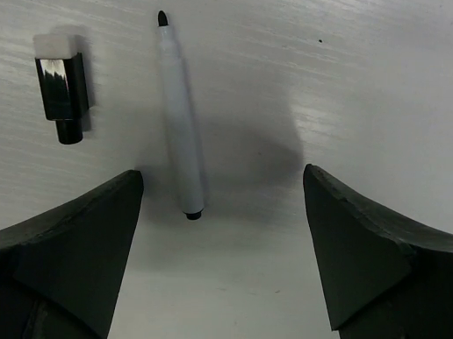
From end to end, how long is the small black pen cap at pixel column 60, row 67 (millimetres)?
About 40 mm, I think.

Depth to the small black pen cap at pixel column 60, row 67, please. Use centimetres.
The depth is 11.8 cm.

